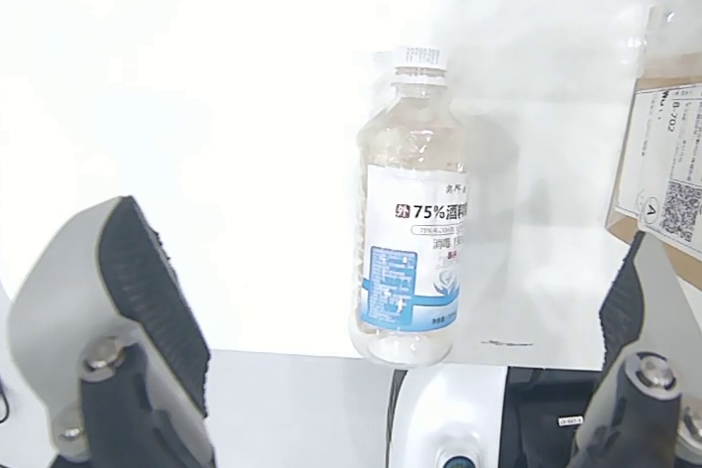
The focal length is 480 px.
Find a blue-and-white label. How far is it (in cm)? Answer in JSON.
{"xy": [413, 218], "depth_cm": 24.7}
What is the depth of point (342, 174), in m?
0.309
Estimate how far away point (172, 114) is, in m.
0.298
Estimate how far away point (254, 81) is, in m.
0.294
